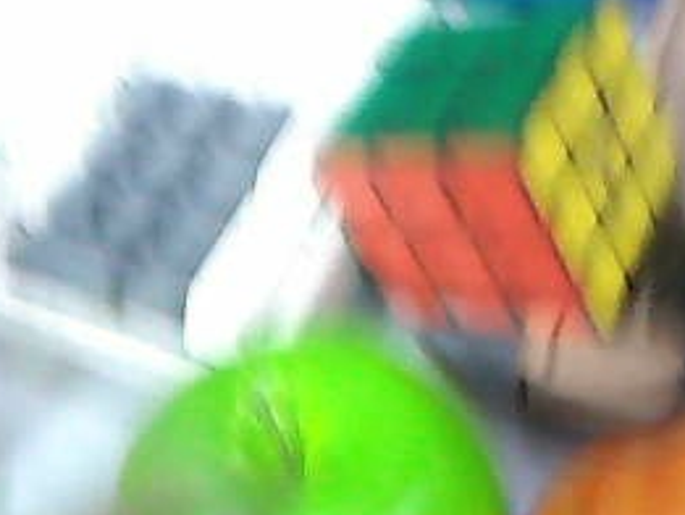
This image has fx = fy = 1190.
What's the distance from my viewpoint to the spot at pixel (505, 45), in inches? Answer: 11.2 inches
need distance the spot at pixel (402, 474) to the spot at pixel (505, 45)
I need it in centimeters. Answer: 11.0 centimeters
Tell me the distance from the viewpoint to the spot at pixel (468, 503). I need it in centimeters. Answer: 22.7 centimeters
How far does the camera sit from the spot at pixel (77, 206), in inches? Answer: 12.5 inches
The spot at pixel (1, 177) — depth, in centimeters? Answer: 32.8 centimeters
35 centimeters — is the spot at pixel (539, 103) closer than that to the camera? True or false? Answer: true
